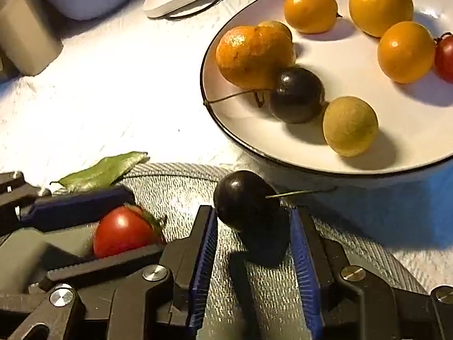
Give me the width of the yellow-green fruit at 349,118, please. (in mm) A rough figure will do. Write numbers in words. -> Twenty-five millimetres.
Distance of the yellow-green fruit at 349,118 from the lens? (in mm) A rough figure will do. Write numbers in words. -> One hundred thirty-one millimetres.
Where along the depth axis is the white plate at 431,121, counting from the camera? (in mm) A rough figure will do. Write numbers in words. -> One hundred forty-two millimetres.
